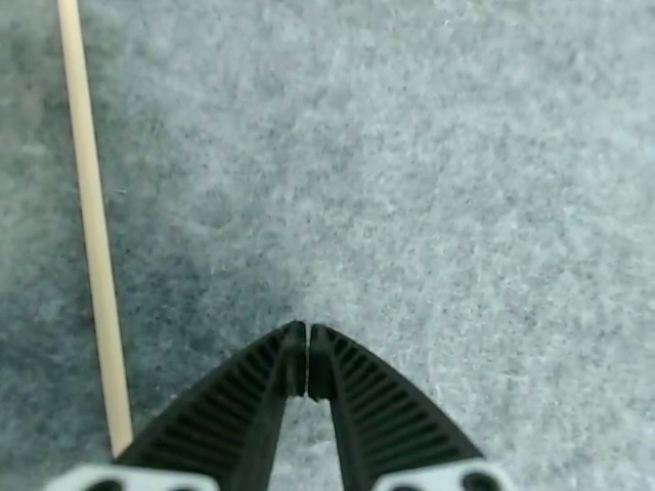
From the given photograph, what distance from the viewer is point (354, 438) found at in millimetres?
86

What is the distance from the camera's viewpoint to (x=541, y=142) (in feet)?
0.558

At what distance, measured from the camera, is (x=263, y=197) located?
5.81 inches

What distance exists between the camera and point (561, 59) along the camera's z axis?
18.0cm

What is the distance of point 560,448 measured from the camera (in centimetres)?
14.5

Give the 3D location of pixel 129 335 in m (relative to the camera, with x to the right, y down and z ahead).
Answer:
(-0.060, 0.025, 0.132)

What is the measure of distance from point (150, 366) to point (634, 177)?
7.05 inches

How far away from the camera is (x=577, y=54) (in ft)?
0.599

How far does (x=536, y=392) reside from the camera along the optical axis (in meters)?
0.148

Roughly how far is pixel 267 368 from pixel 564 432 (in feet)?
0.333

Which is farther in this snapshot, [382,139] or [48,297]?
[382,139]

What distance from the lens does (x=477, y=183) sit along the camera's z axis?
16.2 cm

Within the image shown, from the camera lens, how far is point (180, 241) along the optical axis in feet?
0.460

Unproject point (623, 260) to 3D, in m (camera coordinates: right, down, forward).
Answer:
(0.100, 0.005, 0.164)

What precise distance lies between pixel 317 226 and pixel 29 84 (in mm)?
100

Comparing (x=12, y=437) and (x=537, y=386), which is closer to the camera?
(x=12, y=437)

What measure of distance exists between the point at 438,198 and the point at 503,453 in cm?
8.3

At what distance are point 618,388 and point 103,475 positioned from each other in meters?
0.152

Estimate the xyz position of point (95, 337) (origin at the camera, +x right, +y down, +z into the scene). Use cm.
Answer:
(-6.9, 2.6, 13.0)

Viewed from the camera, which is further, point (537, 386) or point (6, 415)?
point (537, 386)

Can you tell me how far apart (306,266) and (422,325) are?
0.135 ft
